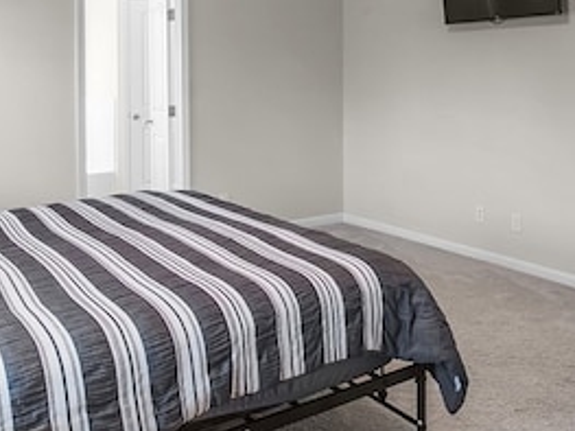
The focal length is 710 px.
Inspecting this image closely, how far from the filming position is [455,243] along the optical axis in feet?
16.7

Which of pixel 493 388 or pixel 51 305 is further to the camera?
pixel 493 388

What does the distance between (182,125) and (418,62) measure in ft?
5.92

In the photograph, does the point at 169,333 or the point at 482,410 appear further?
the point at 482,410

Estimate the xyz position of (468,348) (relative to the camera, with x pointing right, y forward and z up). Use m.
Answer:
(0.86, 3.44, -0.61)

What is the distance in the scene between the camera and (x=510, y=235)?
15.3 ft

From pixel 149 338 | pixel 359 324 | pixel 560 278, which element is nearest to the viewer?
pixel 149 338

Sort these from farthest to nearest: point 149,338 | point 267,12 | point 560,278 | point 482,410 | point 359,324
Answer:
point 267,12
point 560,278
point 482,410
point 359,324
point 149,338

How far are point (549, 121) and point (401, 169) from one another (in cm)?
141

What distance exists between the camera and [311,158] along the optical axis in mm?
5831

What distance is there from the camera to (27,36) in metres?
4.45

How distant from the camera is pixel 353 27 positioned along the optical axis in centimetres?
571

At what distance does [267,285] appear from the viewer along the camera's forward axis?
216cm

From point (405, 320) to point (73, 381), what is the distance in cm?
105

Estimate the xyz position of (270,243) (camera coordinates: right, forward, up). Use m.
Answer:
(-0.06, 2.61, -0.09)

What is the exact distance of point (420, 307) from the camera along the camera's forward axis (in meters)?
2.35

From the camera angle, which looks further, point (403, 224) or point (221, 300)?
point (403, 224)

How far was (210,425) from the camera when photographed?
2.12 meters

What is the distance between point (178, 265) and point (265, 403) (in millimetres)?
530

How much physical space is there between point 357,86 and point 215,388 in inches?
163

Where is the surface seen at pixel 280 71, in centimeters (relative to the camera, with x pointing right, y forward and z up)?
(-5, 556, 116)

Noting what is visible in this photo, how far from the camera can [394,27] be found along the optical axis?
5.30 m

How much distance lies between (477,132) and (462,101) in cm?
25
